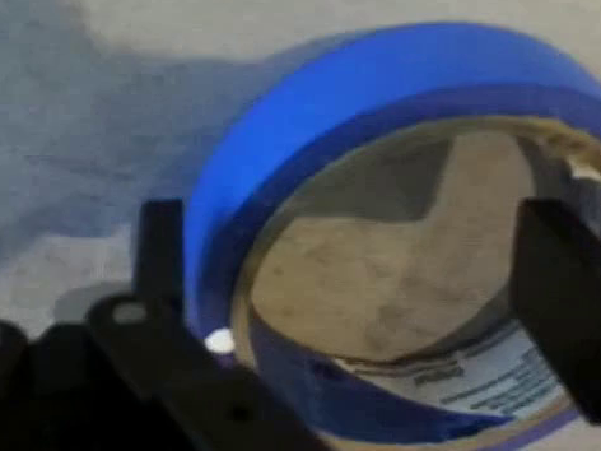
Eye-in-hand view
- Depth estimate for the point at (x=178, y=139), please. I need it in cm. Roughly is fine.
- I'd estimate 17 cm.
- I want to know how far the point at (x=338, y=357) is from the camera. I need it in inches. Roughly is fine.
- 8 in or so.
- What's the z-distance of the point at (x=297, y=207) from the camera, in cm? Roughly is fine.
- The camera is 16 cm from the point at (x=297, y=207).
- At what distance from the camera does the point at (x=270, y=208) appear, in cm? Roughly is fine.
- Its depth is about 16 cm.
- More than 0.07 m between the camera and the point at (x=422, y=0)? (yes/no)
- yes
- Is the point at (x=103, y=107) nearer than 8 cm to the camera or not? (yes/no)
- no
